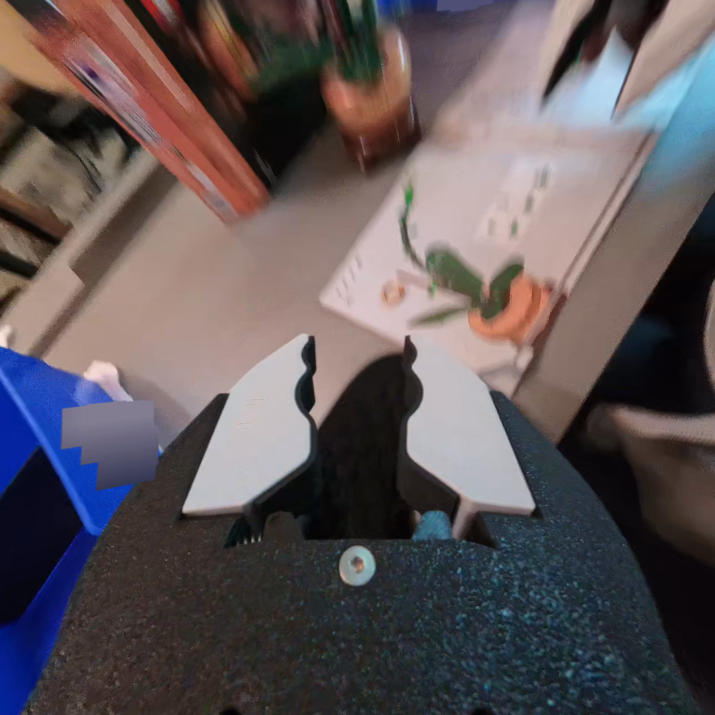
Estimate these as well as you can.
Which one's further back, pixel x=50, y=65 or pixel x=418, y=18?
pixel x=418, y=18
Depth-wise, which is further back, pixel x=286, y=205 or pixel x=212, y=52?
pixel x=286, y=205
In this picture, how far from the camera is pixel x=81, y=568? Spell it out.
two hundred seventy-one millimetres
